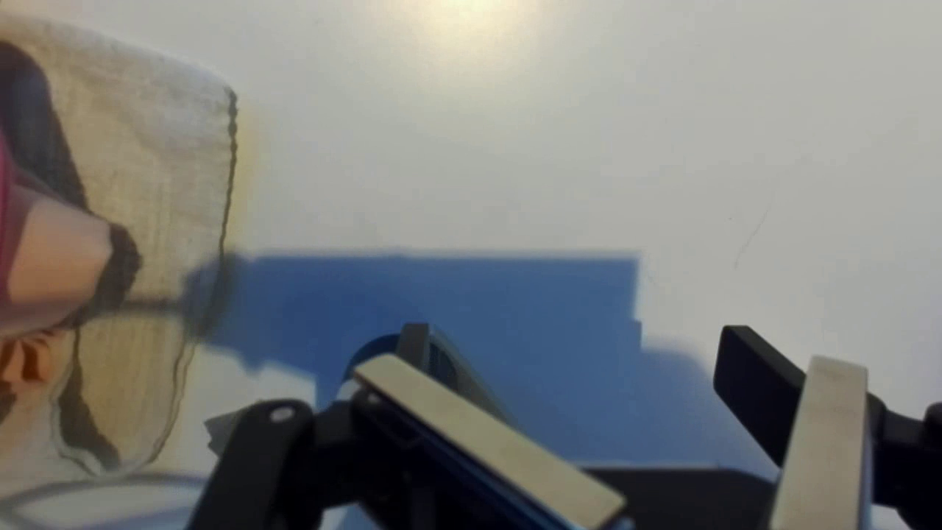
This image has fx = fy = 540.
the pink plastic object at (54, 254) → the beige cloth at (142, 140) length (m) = 0.05
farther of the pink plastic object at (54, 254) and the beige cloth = beige cloth
